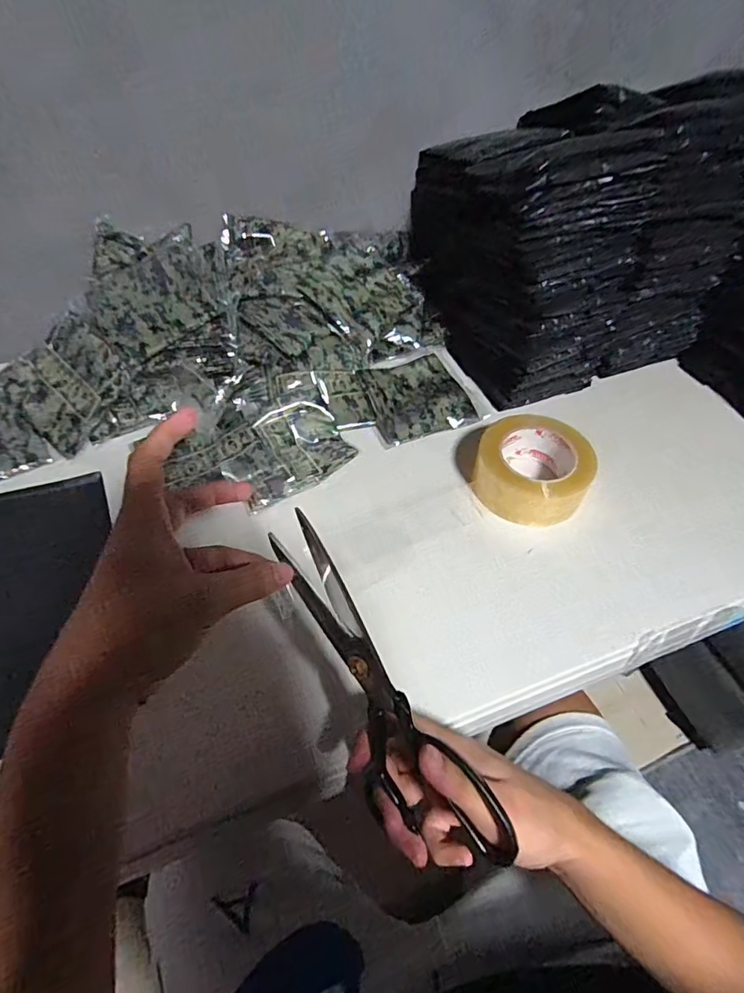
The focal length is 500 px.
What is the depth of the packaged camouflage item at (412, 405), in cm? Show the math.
Edge pixels: (375, 424), (470, 398)
True size ≈ 12.3 cm
Apparent size = √((470 - 375)² + (424 - 398)²) = 98 px
Depth = focal length × true size / apparent size = 500 × 12.3 / 98 = 62.8 cm
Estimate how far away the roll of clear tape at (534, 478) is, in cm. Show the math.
Edge pixels: (472, 470), (597, 470)
True size ≈ 13.3 cm
Apparent size = 597 - 472 = 125 px
Depth = focal length × true size / apparent size = 500 × 13.3 / 125 = 53.2 cm
